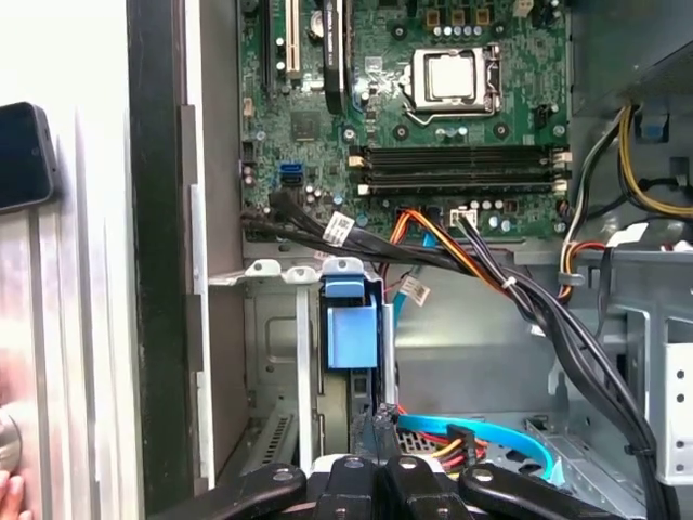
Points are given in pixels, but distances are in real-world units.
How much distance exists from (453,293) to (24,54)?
0.390 meters

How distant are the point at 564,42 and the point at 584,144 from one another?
0.078m

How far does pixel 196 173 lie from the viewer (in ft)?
0.568

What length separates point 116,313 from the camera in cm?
34.3

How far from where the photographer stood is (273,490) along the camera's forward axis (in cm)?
9.9

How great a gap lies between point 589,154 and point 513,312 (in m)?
0.133

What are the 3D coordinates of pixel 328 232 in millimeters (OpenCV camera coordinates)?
(-11, -20, 258)

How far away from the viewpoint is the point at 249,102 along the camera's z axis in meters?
0.318

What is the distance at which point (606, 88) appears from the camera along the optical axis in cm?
28.6

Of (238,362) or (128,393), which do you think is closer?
(238,362)

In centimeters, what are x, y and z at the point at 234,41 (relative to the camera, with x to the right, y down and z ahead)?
(-8.5, -16.9, 32.3)

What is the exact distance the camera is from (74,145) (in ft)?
1.110

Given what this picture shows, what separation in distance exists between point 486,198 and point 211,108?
0.202 meters

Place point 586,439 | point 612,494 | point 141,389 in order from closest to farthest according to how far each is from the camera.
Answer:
1. point 141,389
2. point 612,494
3. point 586,439

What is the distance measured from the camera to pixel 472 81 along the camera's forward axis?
12.42 inches

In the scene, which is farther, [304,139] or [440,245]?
[304,139]

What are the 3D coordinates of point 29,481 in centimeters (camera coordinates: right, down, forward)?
(-26.1, 17.8, 35.0)

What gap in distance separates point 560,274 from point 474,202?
0.267 ft

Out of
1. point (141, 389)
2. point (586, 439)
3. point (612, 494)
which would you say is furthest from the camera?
point (586, 439)

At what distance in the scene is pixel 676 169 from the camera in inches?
12.98

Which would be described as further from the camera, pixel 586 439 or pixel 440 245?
pixel 586 439

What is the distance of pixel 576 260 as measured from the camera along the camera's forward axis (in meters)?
0.304

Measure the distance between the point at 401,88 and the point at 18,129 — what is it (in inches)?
11.66
